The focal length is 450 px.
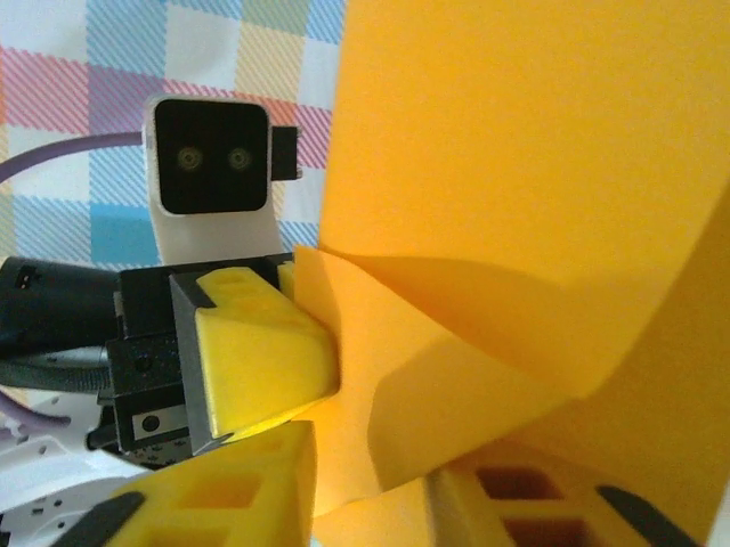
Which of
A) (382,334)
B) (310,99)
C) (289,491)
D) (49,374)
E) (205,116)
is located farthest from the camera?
(310,99)

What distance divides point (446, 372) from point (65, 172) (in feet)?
2.13

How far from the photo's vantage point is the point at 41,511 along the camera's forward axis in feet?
1.21

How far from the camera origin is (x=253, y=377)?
108 mm

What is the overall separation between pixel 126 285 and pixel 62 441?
19.1 cm

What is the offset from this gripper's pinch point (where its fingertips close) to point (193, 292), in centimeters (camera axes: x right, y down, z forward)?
(-4.9, -3.0, 3.4)

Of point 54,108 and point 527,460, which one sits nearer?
point 527,460

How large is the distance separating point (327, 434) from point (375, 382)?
3.1cm

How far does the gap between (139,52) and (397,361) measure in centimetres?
61.8

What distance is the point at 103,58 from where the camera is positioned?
0.54 m

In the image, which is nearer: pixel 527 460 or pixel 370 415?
pixel 527 460

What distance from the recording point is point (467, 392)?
0.07 meters

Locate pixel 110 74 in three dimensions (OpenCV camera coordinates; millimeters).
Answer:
(-309, -248, 548)

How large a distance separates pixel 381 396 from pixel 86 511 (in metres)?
0.42

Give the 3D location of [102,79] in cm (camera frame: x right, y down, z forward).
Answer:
(-31.8, -24.2, 54.8)

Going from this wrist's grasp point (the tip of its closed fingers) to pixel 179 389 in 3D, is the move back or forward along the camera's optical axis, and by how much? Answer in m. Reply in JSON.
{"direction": "forward", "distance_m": 0.077}

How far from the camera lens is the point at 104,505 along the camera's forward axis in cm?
6.1

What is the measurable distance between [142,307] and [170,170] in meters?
0.05

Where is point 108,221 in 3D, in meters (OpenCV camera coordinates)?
(-0.343, -0.073, 0.608)

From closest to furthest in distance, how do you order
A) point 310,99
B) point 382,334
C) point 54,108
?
1. point 382,334
2. point 54,108
3. point 310,99

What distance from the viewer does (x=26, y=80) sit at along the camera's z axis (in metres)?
0.52

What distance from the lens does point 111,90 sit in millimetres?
555

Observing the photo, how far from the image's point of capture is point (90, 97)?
21.68 inches

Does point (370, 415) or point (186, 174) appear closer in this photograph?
point (370, 415)

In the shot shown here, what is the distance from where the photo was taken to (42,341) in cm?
20.2

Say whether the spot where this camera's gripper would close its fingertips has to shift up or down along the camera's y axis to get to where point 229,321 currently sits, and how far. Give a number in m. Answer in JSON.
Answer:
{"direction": "up", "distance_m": 0.024}

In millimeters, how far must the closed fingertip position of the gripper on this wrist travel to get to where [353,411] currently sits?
10
